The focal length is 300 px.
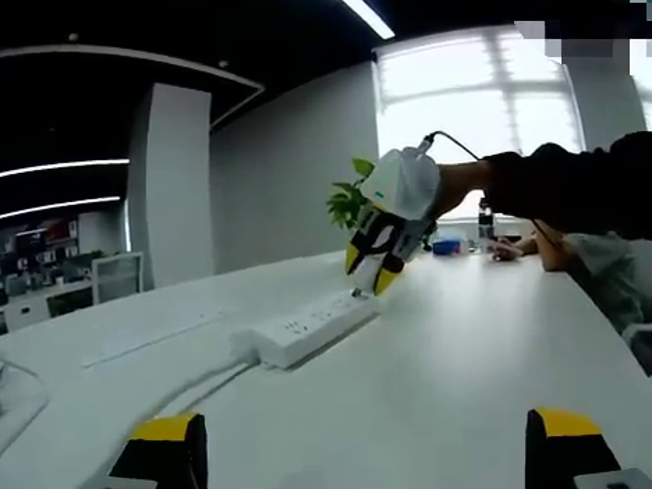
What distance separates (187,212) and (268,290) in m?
2.878

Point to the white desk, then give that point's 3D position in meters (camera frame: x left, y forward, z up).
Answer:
[459,390], at (-0.106, 0.198, -0.116)

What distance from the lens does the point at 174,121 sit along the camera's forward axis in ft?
9.561

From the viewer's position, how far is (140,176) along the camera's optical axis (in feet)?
9.012

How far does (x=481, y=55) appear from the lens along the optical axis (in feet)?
6.216

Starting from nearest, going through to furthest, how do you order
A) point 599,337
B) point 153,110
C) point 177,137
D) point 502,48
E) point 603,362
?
point 603,362, point 599,337, point 502,48, point 153,110, point 177,137

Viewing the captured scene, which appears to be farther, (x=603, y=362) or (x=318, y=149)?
(x=318, y=149)

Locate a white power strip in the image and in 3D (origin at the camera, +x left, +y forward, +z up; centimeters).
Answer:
(315,326), at (1.2, 31.7, -9.0)

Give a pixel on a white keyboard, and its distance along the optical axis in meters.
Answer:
(159,335), 0.396 meters

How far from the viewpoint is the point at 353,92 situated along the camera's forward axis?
2.630m

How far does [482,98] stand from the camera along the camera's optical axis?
1.965m

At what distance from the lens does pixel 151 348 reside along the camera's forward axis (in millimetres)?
340

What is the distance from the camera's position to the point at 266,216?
3.338m

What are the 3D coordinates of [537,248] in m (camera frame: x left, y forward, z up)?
(-0.803, 0.922, 0.006)

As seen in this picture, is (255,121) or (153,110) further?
(255,121)

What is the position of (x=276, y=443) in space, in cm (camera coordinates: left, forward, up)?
(3.7, 16.1, -13.0)

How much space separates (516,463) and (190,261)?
341.3 centimetres

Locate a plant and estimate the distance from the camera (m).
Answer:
(350, 195), 1.032 m

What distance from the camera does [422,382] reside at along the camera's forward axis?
22.1 cm

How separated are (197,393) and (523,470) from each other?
0.860ft

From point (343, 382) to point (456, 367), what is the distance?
10.6 centimetres
